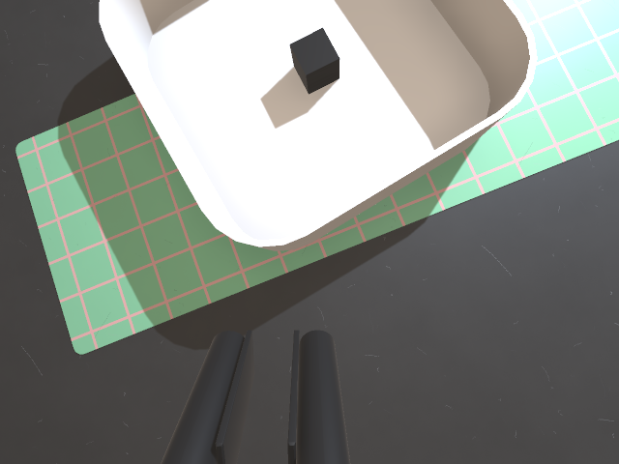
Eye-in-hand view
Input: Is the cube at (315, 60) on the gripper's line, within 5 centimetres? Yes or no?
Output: no
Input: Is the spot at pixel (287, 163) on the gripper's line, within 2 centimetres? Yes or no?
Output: no
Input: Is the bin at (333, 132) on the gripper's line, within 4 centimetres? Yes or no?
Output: no
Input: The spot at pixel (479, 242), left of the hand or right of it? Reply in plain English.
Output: With the gripper as reference, the spot at pixel (479, 242) sits to the right.
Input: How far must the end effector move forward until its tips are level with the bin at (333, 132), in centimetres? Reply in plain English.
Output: Projected onto the approach axis, the distance from the fingertips to the bin at (333, 132) comes to 21.3 centimetres.
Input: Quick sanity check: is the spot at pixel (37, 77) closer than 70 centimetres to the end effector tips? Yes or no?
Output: yes
